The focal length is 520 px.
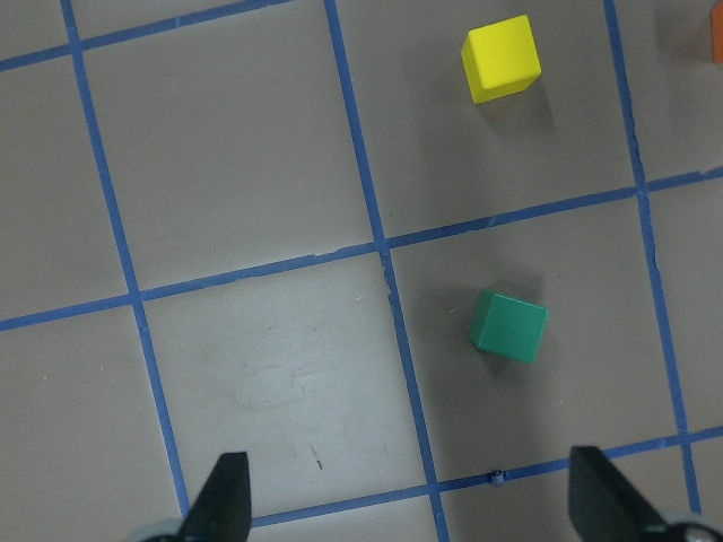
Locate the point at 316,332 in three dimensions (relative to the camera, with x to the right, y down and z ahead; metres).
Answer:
(-0.045, 0.056, 0.493)

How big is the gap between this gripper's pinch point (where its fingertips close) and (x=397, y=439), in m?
0.353

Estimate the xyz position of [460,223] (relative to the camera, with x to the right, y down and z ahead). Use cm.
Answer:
(8.8, -4.6, 48.2)

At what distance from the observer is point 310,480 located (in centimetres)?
50.3

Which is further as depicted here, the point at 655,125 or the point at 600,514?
the point at 655,125

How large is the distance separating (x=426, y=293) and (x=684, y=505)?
1.042 feet

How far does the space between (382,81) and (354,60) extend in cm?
3.2

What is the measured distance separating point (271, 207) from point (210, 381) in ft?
0.576

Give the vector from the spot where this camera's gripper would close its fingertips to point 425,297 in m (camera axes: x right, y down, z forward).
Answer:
(0.044, -0.035, 0.327)

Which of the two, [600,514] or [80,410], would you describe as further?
[80,410]

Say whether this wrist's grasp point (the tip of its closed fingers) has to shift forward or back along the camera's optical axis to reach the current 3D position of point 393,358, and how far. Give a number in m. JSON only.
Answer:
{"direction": "forward", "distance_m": 0.332}

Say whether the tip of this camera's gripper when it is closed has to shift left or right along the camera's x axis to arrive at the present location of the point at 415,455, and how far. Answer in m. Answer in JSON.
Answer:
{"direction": "right", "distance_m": 0.036}

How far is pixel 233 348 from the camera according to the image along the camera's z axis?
0.496m

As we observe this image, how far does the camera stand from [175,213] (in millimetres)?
489

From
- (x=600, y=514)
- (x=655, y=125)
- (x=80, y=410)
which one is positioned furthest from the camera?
(x=80, y=410)

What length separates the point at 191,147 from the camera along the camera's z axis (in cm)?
48.5

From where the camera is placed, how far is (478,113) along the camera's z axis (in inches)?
18.71

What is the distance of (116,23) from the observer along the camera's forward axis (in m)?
0.479

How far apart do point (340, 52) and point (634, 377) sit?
404mm

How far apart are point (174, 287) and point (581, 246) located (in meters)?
0.380

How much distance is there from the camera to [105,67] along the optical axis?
1.581ft

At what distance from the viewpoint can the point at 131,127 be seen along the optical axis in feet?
1.591

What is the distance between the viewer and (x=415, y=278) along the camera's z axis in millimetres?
487

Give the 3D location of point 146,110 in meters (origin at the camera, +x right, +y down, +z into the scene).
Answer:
(-0.201, -0.151, 0.483)

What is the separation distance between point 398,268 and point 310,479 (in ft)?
0.721

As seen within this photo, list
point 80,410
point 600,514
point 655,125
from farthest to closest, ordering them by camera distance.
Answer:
point 80,410
point 655,125
point 600,514

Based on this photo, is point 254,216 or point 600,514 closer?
point 600,514
